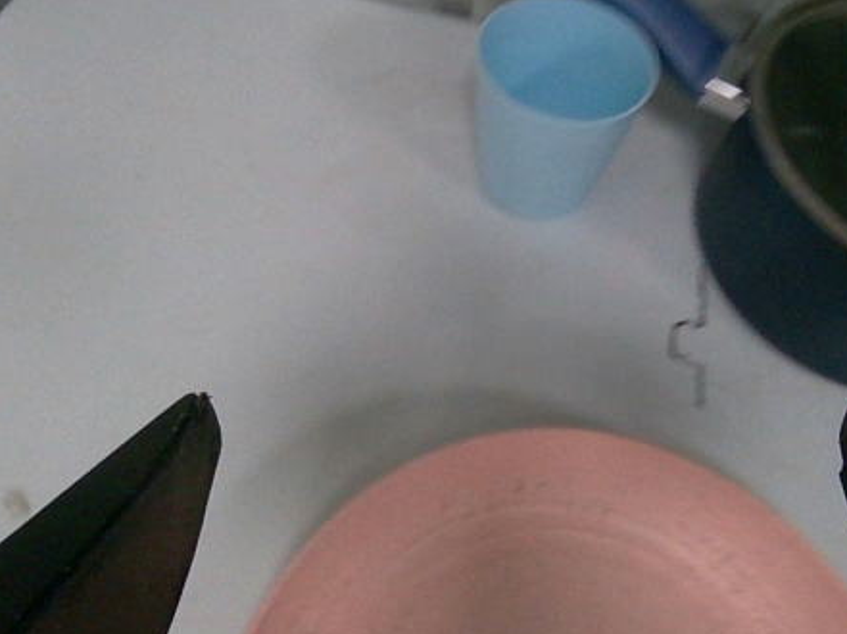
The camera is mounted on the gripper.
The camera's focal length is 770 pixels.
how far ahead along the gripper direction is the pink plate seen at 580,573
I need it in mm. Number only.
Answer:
106
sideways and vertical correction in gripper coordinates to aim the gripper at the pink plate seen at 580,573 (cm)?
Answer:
right 4.3, down 18.0
